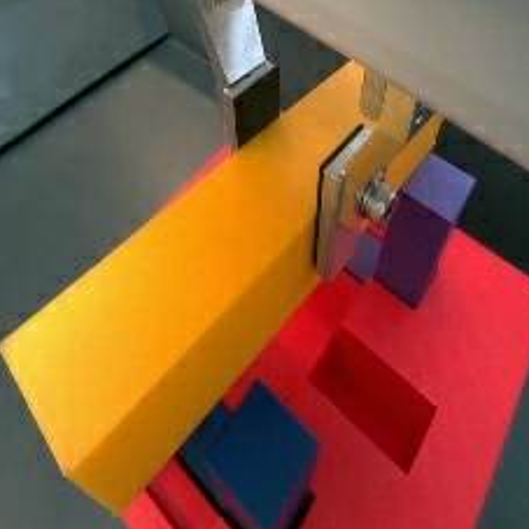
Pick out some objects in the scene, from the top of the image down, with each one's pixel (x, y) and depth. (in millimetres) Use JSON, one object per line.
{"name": "purple block", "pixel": [429, 206], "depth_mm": 179}
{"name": "purple block", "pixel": [364, 259], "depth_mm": 247}
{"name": "blue block", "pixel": [192, 453], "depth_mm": 187}

